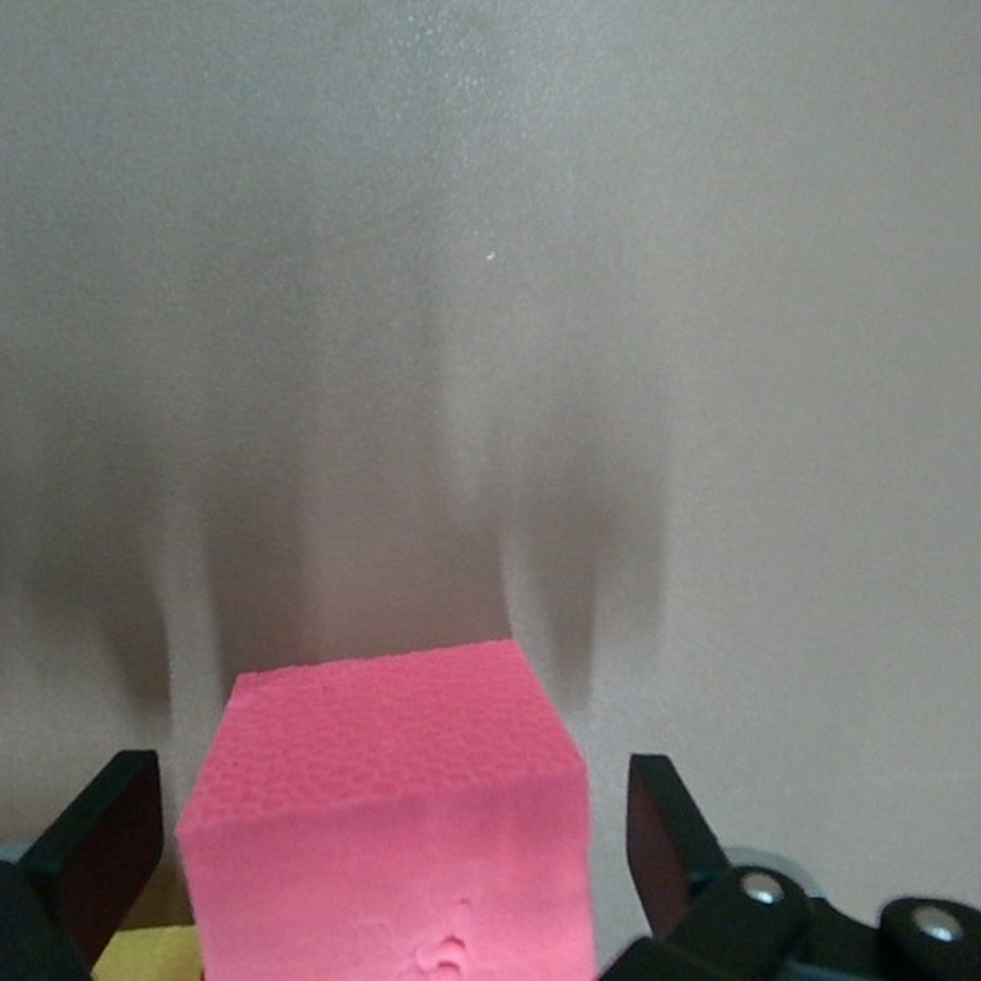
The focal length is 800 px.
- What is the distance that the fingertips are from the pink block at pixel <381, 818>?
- The pink block at pixel <381, 818> is located 57 mm from the end effector's fingertips.
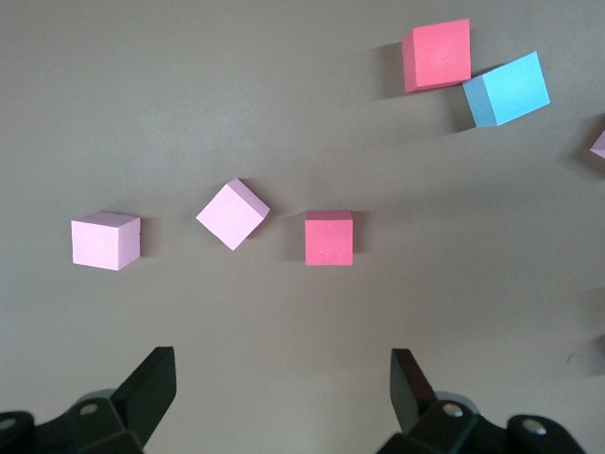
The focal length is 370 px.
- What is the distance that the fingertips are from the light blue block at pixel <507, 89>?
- The light blue block at pixel <507, 89> is located 402 mm from the end effector's fingertips.
